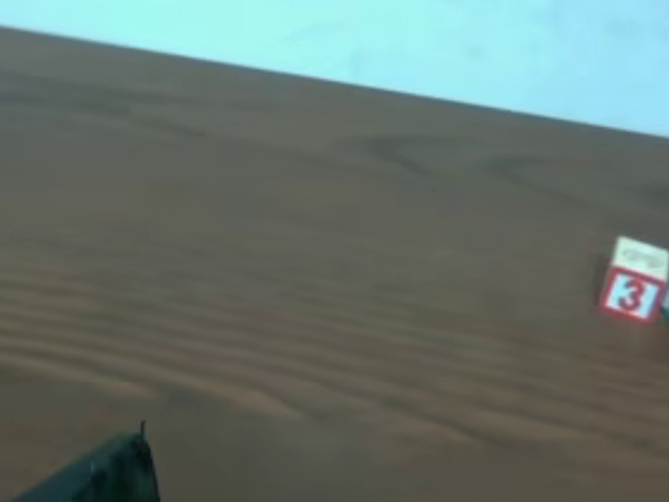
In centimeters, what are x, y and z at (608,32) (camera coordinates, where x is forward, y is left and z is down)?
(55.0, -20.4, -16.3)

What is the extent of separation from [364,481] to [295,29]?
384 mm

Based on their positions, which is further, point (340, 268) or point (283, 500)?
point (340, 268)

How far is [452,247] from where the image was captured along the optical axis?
44.4cm

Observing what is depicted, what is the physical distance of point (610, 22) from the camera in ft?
1.788

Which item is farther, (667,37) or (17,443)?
(667,37)

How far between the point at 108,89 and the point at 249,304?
0.841 feet

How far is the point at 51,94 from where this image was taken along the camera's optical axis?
55.3cm

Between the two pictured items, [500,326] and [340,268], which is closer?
[500,326]

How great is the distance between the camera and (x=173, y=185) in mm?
473

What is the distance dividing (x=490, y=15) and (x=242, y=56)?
0.194 m

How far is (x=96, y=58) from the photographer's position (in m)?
0.610

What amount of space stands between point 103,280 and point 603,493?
0.822ft

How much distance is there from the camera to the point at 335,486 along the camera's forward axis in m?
0.306

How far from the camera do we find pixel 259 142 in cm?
52.4

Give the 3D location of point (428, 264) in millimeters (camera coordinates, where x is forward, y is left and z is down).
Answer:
(429, -53, 7)

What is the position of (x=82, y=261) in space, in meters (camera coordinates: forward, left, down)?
(0.407, 0.123, 0.005)

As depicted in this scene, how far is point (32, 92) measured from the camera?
21.81 inches

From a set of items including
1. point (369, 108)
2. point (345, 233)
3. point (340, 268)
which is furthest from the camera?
point (369, 108)

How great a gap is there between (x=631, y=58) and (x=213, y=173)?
12.63 inches

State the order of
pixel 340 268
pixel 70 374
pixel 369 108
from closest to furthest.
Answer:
1. pixel 70 374
2. pixel 340 268
3. pixel 369 108

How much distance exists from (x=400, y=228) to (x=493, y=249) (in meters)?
0.056

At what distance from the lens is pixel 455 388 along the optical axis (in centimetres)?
35.3
